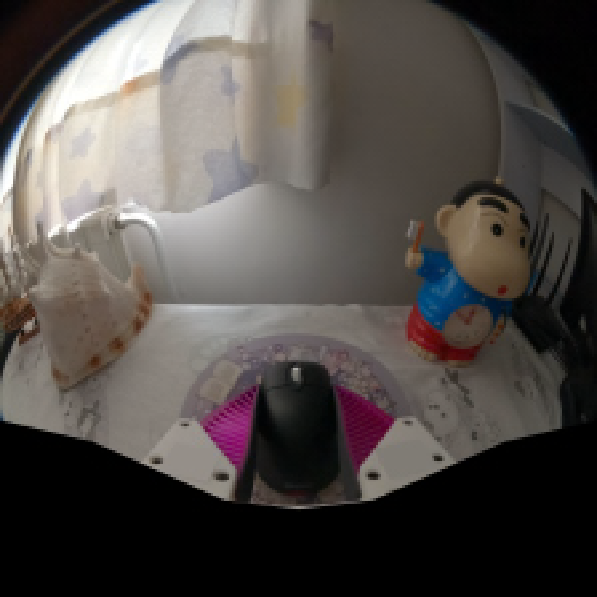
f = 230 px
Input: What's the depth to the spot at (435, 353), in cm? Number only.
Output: 25
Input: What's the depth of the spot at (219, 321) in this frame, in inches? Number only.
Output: 11
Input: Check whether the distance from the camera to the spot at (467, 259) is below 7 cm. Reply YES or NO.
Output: NO
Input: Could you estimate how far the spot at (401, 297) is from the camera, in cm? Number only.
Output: 62
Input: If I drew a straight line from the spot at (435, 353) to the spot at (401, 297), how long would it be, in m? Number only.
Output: 0.40
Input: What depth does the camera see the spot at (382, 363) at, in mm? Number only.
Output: 247
